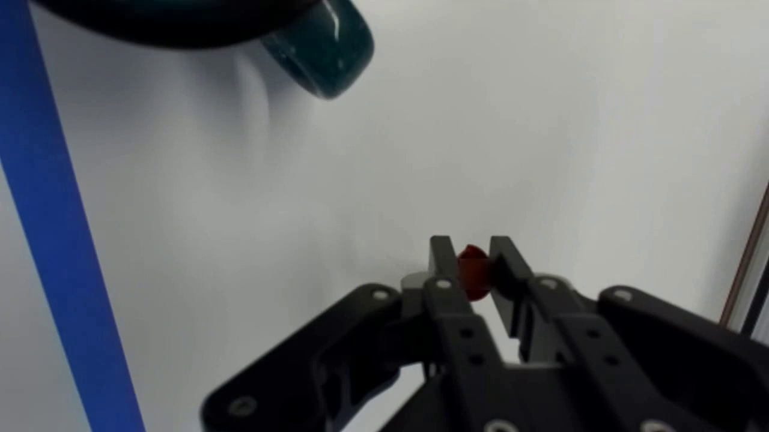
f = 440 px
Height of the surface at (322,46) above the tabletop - 74 mm
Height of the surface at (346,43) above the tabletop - 73 mm
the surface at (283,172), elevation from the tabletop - 0 mm
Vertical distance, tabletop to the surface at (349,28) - 72 mm
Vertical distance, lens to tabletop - 219 mm
